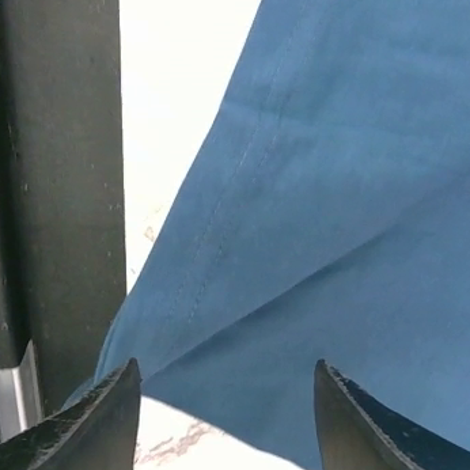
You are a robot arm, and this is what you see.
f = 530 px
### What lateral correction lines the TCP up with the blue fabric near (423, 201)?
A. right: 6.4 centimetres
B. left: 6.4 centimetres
A

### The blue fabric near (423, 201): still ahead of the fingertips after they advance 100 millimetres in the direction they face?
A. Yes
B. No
B

